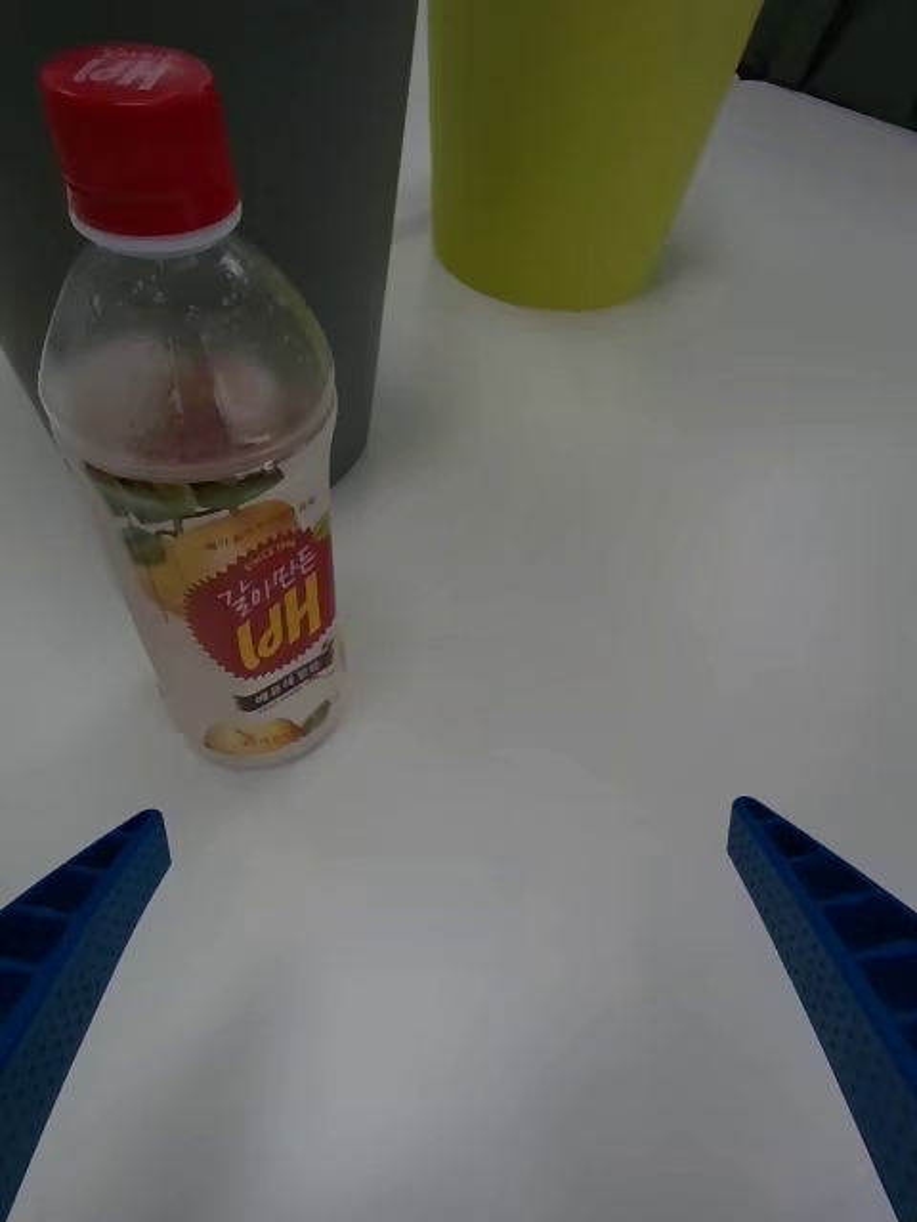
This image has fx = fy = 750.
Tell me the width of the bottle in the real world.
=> 66 mm
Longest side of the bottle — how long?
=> 205 mm
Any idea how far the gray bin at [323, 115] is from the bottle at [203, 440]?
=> 128 mm
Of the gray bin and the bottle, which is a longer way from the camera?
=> The gray bin
